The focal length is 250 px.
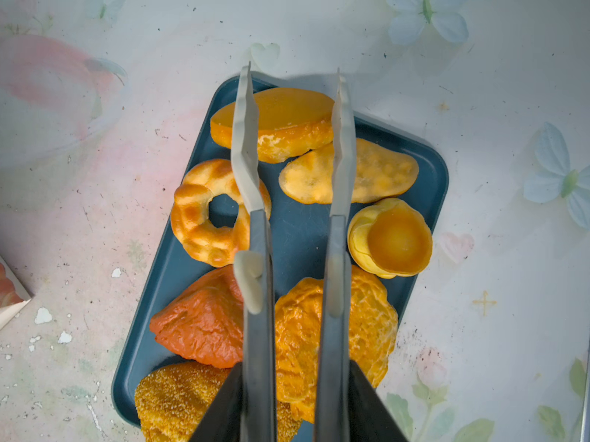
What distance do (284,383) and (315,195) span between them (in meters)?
0.159

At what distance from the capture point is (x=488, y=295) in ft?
0.903

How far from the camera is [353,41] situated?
0.946 feet

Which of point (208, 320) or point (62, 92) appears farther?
point (62, 92)

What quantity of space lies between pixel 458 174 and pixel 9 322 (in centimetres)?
53.8

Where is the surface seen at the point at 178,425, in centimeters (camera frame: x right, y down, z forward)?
(-10.5, 17.2, 21.5)

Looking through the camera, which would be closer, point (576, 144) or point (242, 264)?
point (242, 264)

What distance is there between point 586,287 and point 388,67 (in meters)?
0.315

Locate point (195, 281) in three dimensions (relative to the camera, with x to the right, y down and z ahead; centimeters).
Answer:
(-10.6, 6.2, 26.3)

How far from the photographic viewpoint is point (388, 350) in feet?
0.798

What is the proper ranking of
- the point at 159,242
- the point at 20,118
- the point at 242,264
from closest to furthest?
the point at 242,264
the point at 159,242
the point at 20,118

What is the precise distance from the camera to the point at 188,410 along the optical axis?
0.716ft

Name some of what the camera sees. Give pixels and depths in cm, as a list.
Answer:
- dark blue tray (296, 229): 27.5 cm
- cup-shaped bun (391, 238): 22.1 cm

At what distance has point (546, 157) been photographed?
0.281m

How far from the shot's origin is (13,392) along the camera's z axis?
279 mm

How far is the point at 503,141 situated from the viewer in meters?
0.282

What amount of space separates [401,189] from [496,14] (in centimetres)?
23.1

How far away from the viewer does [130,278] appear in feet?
0.926
